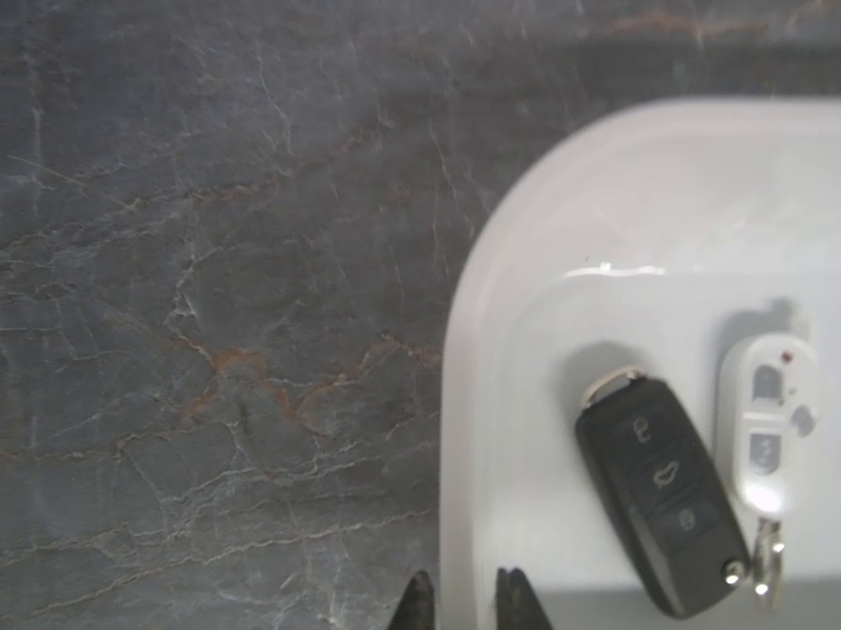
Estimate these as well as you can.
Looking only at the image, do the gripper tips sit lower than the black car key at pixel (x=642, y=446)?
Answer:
Yes.
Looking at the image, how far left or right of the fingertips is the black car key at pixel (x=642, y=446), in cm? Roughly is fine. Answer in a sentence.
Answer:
With respect to the gripper tips, the lateral displacement of the black car key at pixel (x=642, y=446) is 5 centimeters to the right.
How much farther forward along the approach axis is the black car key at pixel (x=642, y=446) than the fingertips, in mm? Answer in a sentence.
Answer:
Projected onto the approach axis, the distance from the fingertips to the black car key at pixel (x=642, y=446) comes to 38 millimeters.
